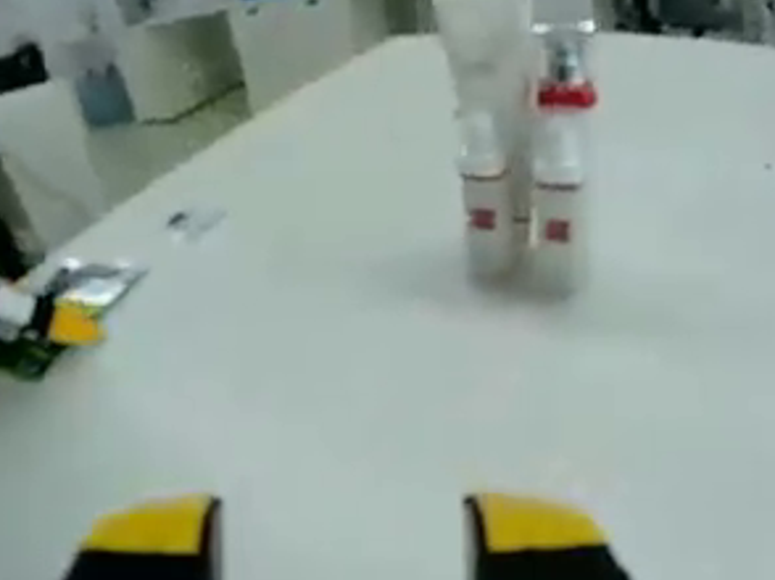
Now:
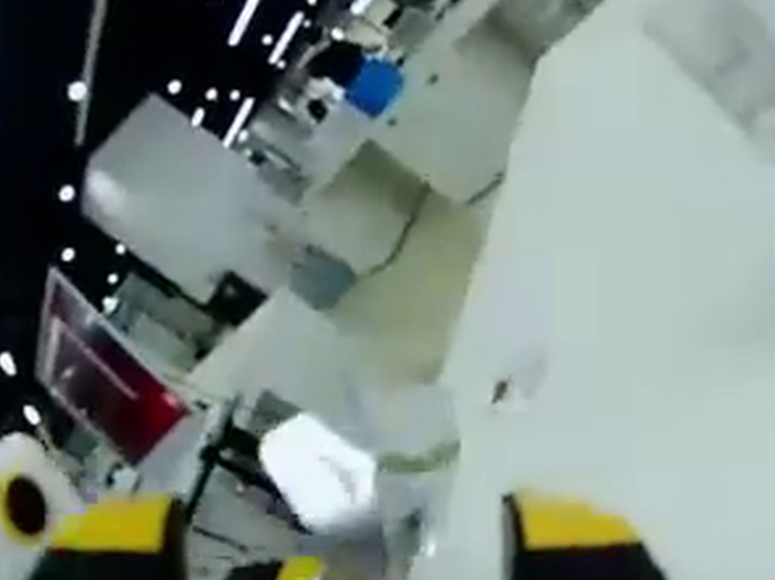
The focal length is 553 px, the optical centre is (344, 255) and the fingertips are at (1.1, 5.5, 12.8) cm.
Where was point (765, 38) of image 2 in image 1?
[514, 63]
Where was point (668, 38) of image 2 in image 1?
[447, 31]
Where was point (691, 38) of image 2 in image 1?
[464, 38]
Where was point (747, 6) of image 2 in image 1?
[518, 35]
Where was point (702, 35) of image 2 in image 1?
[472, 40]
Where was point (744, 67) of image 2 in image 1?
[486, 75]
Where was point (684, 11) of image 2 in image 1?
[474, 12]
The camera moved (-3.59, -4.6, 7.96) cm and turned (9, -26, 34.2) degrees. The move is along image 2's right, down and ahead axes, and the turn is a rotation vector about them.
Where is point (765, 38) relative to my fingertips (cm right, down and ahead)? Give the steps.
Match in image 1: (514, 63)
Lens distortion: too large to triangulate
Estimated depth ≈ 17.9 cm
Right of the camera ≈ 18.9 cm
Down from the camera ≈ -9.7 cm
From the fingertips = (right, down, depth) - fingertips = (18.9, -9.7, 17.9) - (1.1, 5.5, 12.8) = (17.8, -15.2, 5.1) cm
Between the fingers? no
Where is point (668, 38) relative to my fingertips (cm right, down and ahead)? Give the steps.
Match in image 1: (447, 31)
Lens distortion: too large to triangulate
Estimated depth ≈ 20.8 cm
Right of the camera ≈ 14.9 cm
Down from the camera ≈ -10.0 cm
From the fingertips = (right, down, depth) - fingertips = (14.9, -10.0, 20.8) - (1.1, 5.5, 12.8) = (13.8, -15.5, 8.0) cm
Between the fingers? no
